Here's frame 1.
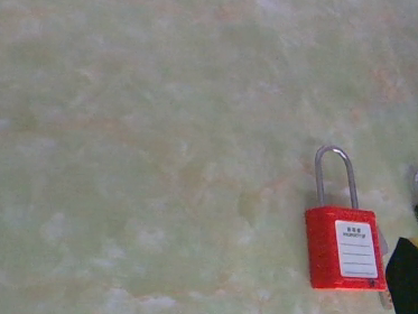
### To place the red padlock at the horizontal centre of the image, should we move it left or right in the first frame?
Left

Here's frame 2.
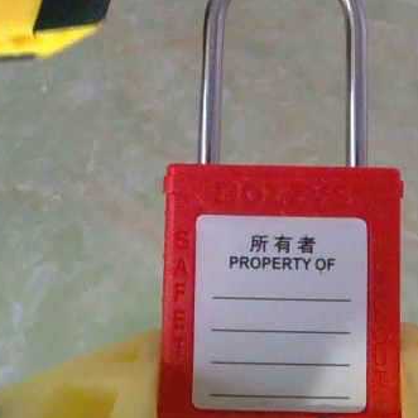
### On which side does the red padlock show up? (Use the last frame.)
Right

